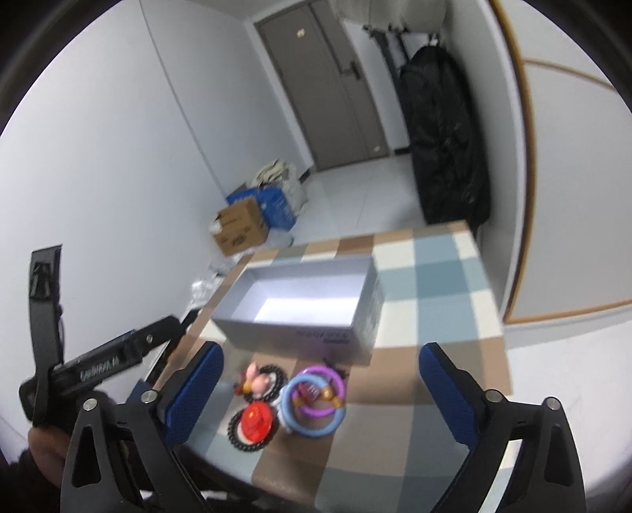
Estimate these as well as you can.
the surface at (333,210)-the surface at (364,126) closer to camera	The surface at (333,210)
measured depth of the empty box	0.32 m
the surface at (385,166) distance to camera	2.04 m
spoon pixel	Spoon not visible
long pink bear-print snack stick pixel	Long pink bear-print snack stick not found
